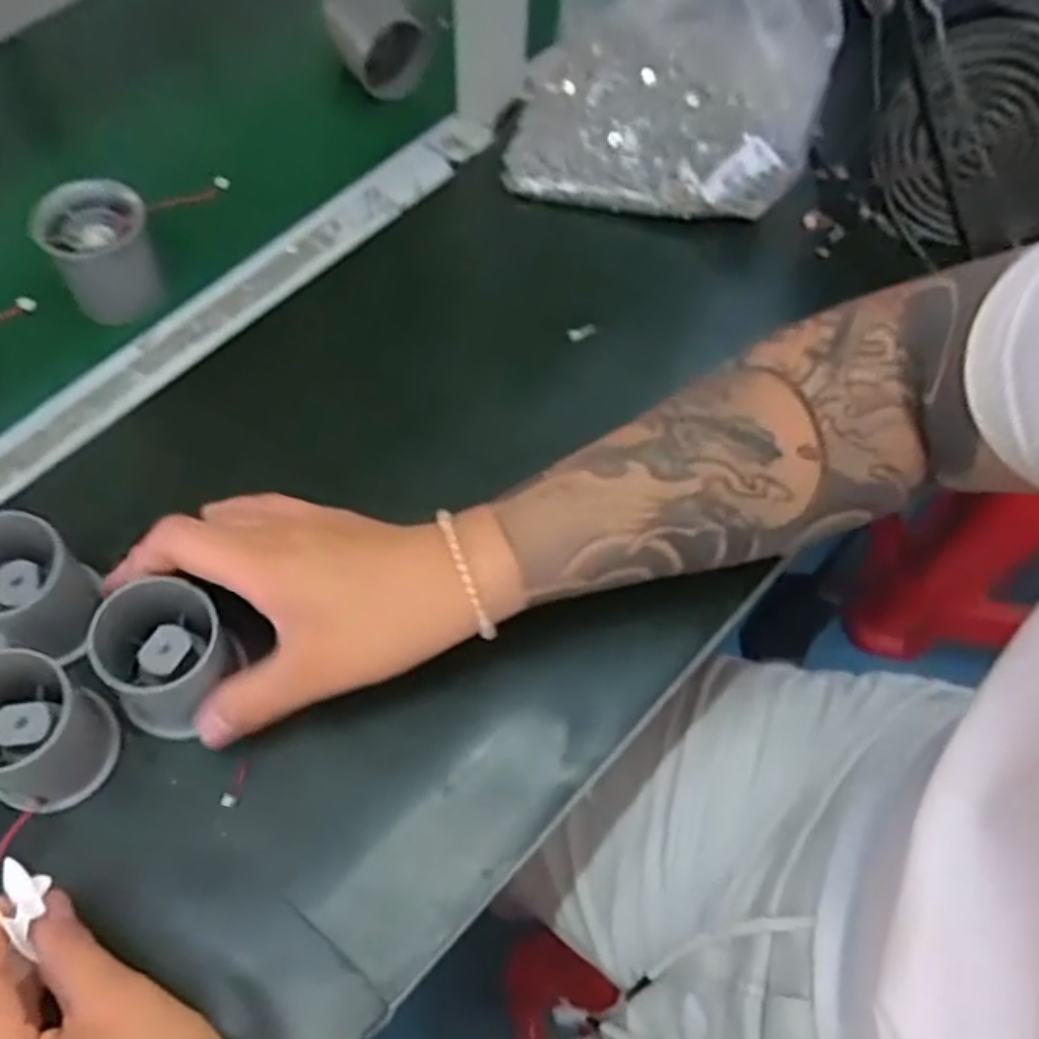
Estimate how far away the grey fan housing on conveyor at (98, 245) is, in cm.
49.2
